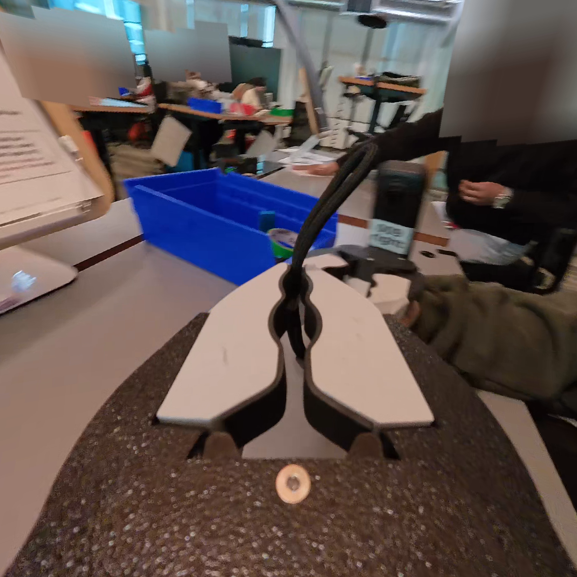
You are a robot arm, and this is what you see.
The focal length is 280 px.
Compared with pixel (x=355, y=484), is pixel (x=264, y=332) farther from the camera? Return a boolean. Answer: true
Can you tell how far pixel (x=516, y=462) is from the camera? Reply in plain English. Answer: The camera sees pixel (x=516, y=462) at a depth of 2.1 inches.
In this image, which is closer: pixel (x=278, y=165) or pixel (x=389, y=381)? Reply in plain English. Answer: Of pixel (x=278, y=165) and pixel (x=389, y=381), the lower depth value goes to pixel (x=389, y=381).
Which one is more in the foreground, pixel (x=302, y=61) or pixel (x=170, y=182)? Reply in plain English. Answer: Of the two, pixel (x=302, y=61) and pixel (x=170, y=182), the one nearest the camera is pixel (x=170, y=182).
